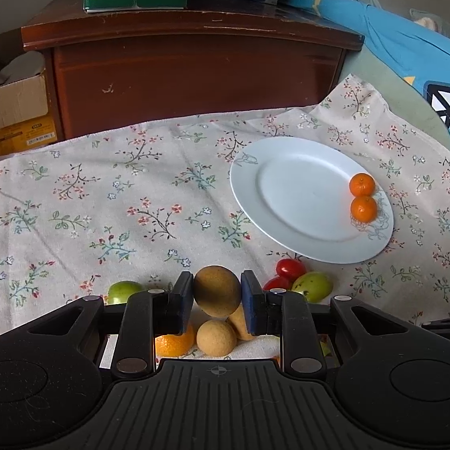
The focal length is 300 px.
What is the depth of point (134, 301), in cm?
9.5
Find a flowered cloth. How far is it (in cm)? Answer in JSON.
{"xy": [66, 220], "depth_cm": 27.0}
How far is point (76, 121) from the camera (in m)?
0.334
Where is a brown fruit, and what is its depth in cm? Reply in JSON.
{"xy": [215, 284], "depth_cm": 13.8}
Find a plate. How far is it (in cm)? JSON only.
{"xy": [289, 184], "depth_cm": 34.6}
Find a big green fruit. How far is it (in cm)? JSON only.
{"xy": [315, 286], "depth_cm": 22.9}
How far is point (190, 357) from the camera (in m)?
0.198
